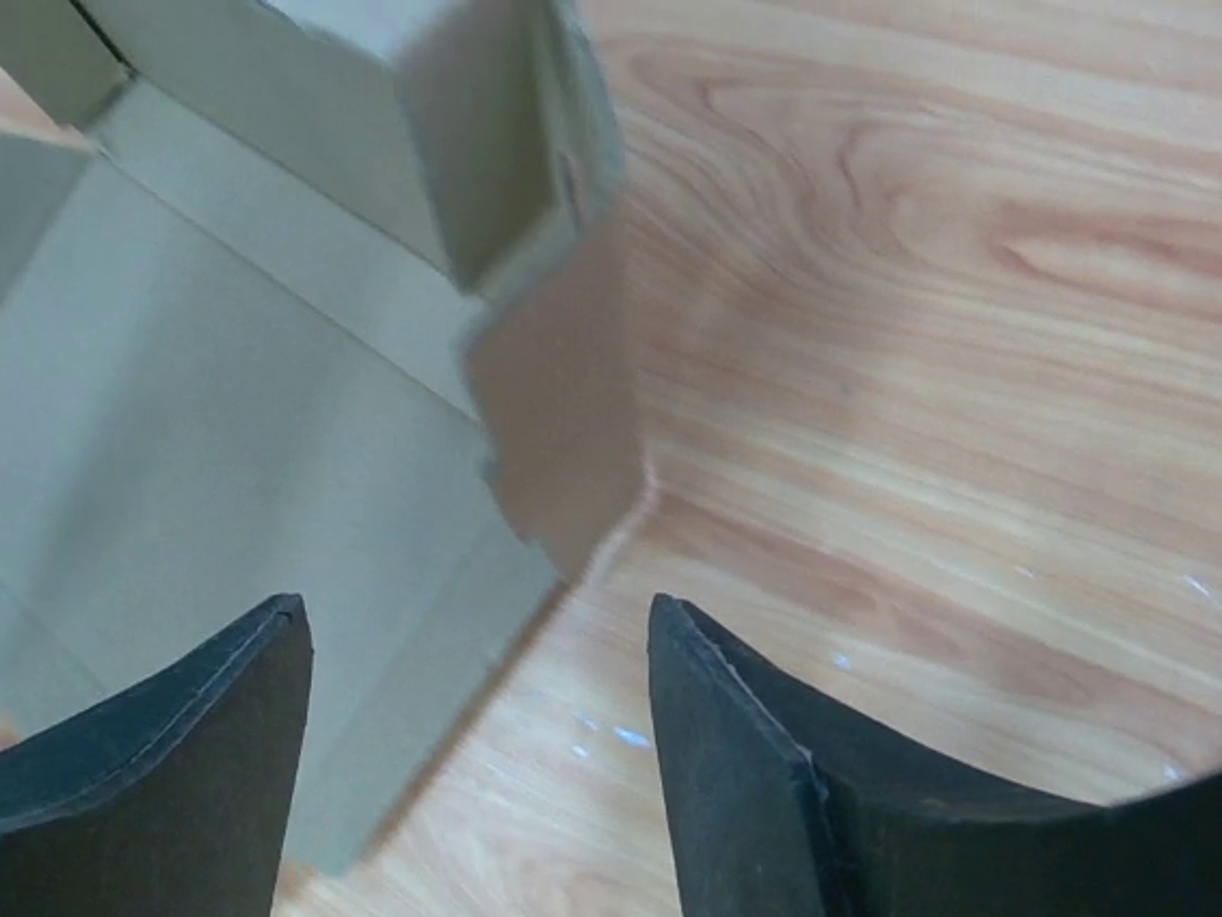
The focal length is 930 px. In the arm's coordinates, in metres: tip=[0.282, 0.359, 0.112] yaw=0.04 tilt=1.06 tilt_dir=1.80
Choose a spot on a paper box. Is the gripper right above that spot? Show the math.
Paper box: pixel (241, 377)
Going straight down, the gripper lands at: (579, 637)
Gap right in the picture ≈ -0.102 m
Gap up in the picture ≈ 0.080 m
Picture right, in the arm's axes = (cos(yaw), sin(yaw)) = (cos(0.04), sin(0.04)) = (0.999, 0.040)
Picture up, in the arm's axes = (-sin(yaw), cos(yaw)) = (-0.040, 0.999)
Move = gap right × picture right + gap up × picture up = -0.102 × (0.999, 0.040) + 0.080 × (-0.040, 0.999) = (-0.105, 0.076) m
Target = tip + move = (0.282, 0.359) + (-0.105, 0.076) = (0.177, 0.435) m
Distance to move = √((-0.105)² + 0.076²) = 0.130 m
Lined up (within 0.02 m)? 0.130 ≥ 0.02, so no
